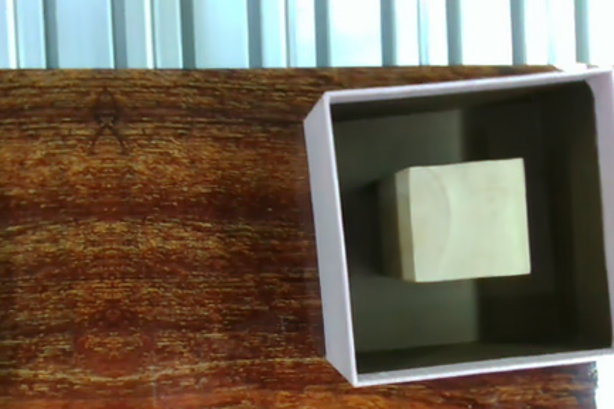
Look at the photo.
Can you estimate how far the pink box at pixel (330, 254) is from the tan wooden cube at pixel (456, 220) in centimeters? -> Roughly 6.6 cm in a straight line.
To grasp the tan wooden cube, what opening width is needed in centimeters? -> Probably around 6.5 cm.
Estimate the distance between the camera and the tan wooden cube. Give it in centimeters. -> It's roughly 32.7 cm from the lens.
